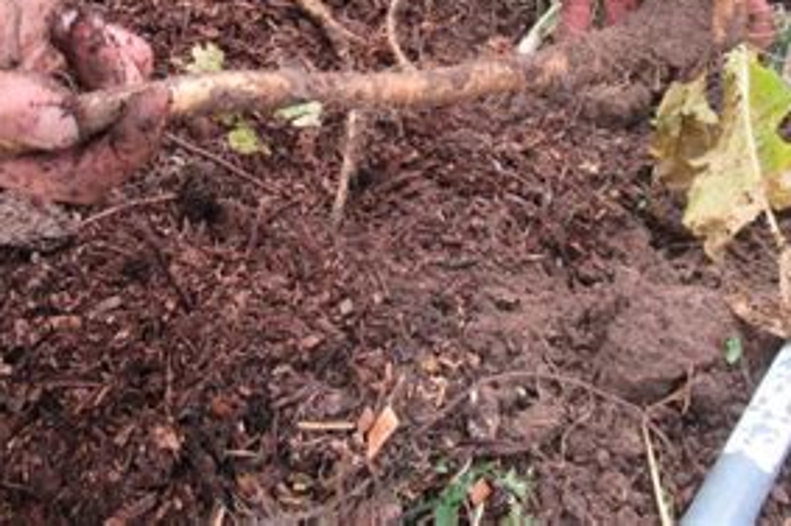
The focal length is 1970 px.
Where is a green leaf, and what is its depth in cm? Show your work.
Location: (733, 152)
Edge pixels: (716, 256), (750, 51)
Apparent size = √((750 - 716)² + (256 - 51)²) = 208 px
Actual size ≈ 10.7 cm
Distance from the camera = focal length · actual size / apparent size = 1970 · 10.7 / 208 = 101.3 cm
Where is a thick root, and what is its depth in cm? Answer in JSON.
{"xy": [230, 93], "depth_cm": 89.5}
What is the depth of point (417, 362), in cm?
98.9
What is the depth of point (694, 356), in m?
0.990
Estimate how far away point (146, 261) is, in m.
1.031
